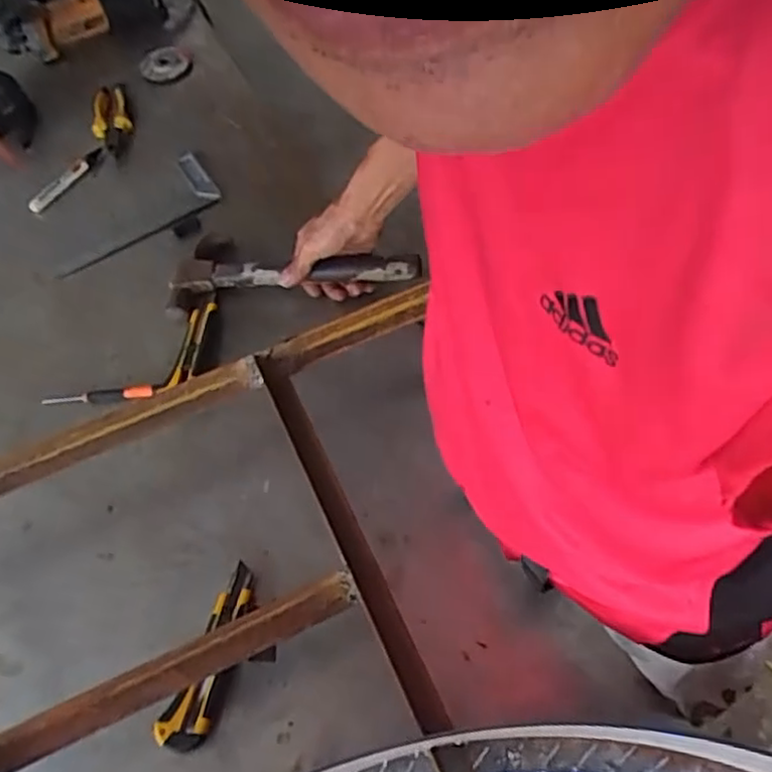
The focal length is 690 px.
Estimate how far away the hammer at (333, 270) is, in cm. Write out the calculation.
Opposite edges: (169, 286), (418, 255)
Physical size across the line of sight ≈ 29.2 cm
Size in the image = √((418 − 169)² + (286 − 255)²) = 251 px
Distance from the camera = focal length × physical size ÷ size in the image = 690 × 29.2 ÷ 251 = 80.3 cm
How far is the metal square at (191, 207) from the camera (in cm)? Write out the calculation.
Opposite edges: (56, 275), (214, 181)
Physical size across the line of sight ≈ 24.3 cm
Size in the image = √((214 − 56)² + (275 − 181)²) = 184 px
Distance from the camera = focal length × physical size ÷ size in the image = 690 × 24.3 ÷ 184 = 91.1 cm
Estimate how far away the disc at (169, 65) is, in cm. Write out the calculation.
Opposite edges: (139, 65), (193, 65)
Physical size across the line of sight ≈ 8.3 cm
Size in the image = 193 − 139 = 54 px
Distance from the camera = focal length × physical size ÷ size in the image = 690 × 8.3 ÷ 54 = 106.1 cm
